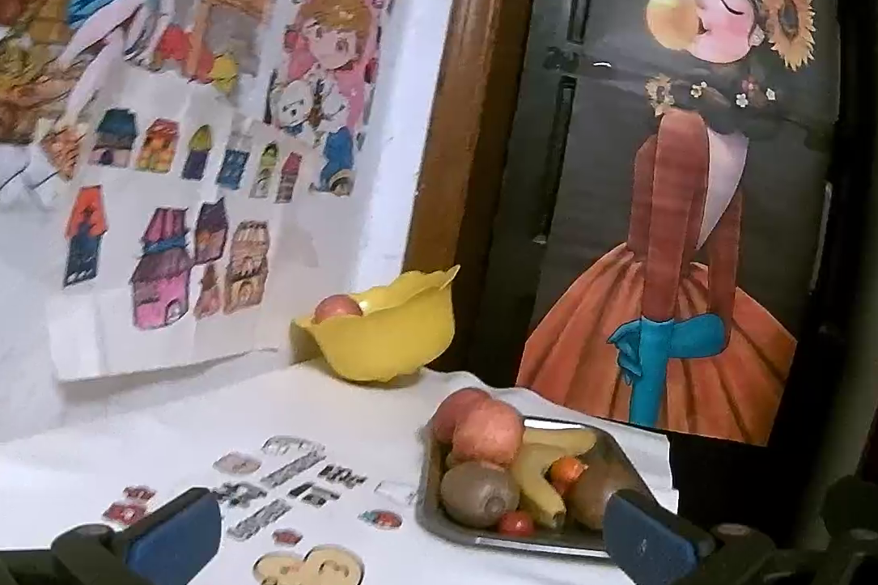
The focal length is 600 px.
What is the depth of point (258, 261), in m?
0.668
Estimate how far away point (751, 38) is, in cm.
98.7
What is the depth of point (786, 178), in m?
1.035
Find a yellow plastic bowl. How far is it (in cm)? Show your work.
Location: (405, 325)
Endpoints: (325, 357), (451, 306)
Apparent size = sqrt((451 - 325)**2 + (357 - 306)**2) = 136 px
True size ~ 16.9 cm
Distance from the camera = focal length * true size / apparent size = 600 * 16.9 / 136 = 74.6 cm
